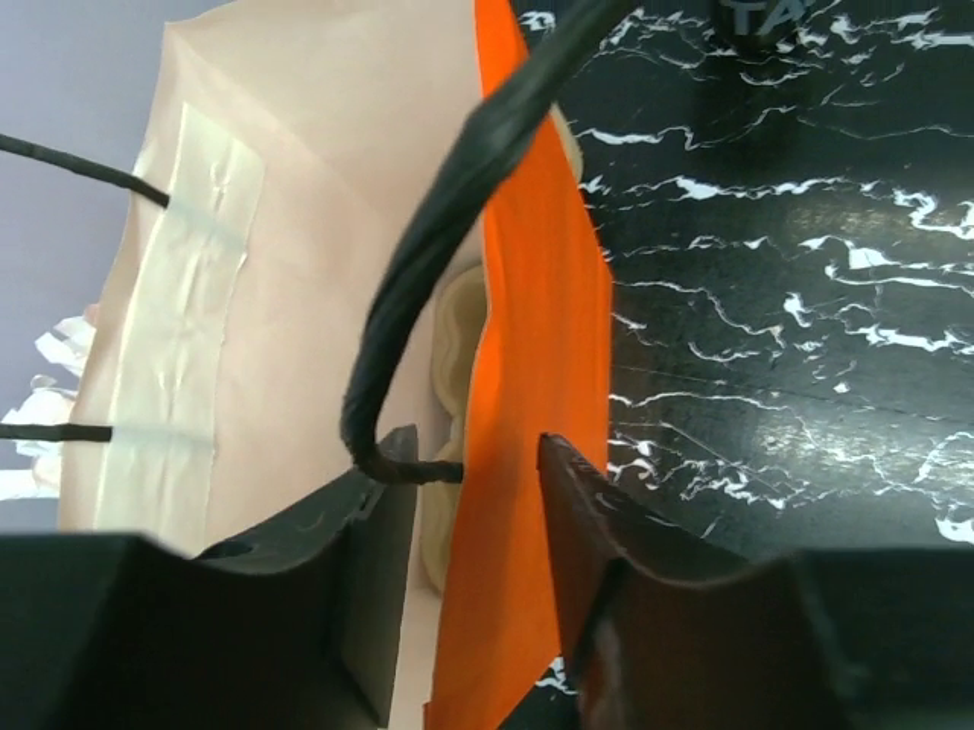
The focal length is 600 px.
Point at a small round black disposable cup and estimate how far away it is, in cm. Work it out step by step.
Position in the image: (752, 26)
Edges: (714, 28), (798, 28)
Size in the image = 798 - 714 = 84 px
True size ≈ 5.3 cm
Depth = focal length · true size / size in the image = 600 · 5.3 / 84 = 37.9 cm
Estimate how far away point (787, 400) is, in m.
0.351
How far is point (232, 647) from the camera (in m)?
0.047
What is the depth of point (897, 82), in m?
0.365
